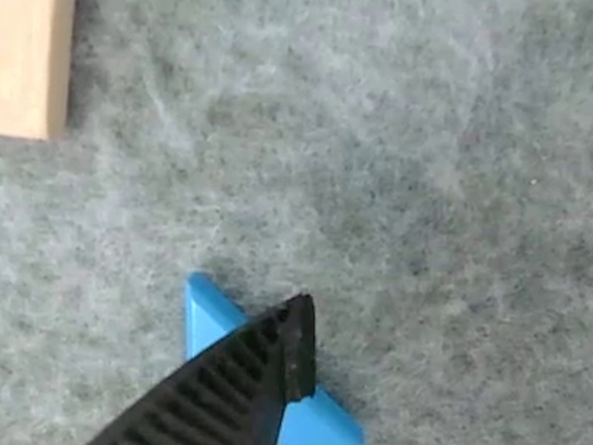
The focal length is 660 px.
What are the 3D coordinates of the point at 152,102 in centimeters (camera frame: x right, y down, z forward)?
(-2.8, -2.4, 13.3)

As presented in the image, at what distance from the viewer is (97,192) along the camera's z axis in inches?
5.39

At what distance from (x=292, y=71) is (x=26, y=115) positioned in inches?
1.96

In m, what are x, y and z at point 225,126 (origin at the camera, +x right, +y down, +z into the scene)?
(-0.014, -0.019, 0.133)

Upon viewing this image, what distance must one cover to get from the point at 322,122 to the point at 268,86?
0.013 metres

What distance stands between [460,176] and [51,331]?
92 millimetres

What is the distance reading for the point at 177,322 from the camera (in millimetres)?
142

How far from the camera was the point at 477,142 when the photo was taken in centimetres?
13.1

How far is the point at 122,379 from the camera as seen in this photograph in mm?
145

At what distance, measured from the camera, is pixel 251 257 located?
0.139m

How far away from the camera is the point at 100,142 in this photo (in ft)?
0.442

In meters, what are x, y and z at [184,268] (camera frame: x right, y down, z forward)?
(-0.023, 0.010, 0.140)

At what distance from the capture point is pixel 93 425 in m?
0.148

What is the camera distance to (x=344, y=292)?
13.9cm

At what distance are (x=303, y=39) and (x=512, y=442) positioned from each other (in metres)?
0.098

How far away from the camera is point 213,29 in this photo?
129 millimetres

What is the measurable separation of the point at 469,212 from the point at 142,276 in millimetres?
69

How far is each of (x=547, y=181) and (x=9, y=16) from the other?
107 mm
